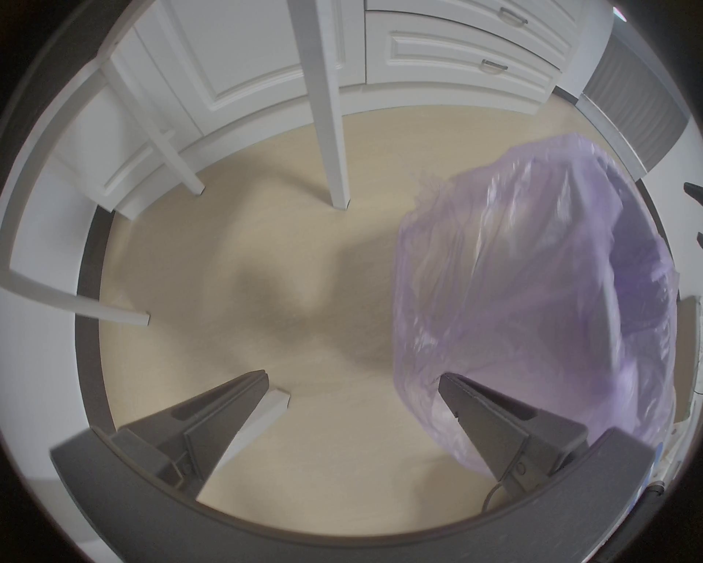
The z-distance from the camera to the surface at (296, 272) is 296 mm.
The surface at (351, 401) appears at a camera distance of 242 mm.
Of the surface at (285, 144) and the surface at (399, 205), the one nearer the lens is the surface at (399, 205).
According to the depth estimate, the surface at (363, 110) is 401 mm from the camera.
